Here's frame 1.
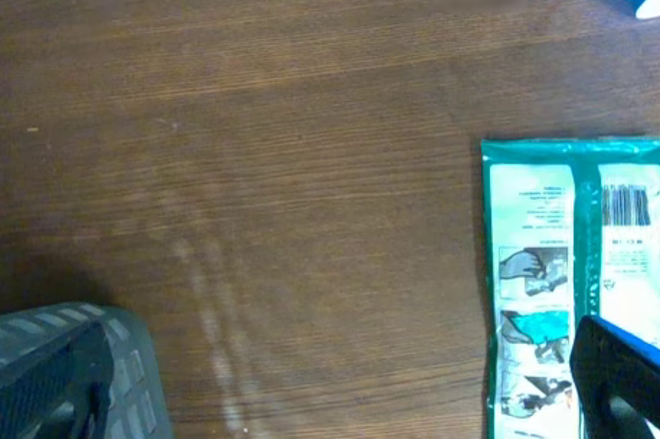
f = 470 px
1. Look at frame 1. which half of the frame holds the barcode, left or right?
Right.
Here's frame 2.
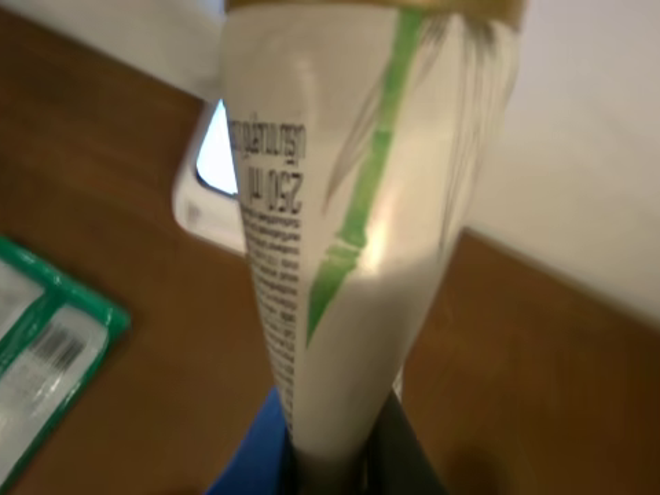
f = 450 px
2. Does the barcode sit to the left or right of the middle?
Left.
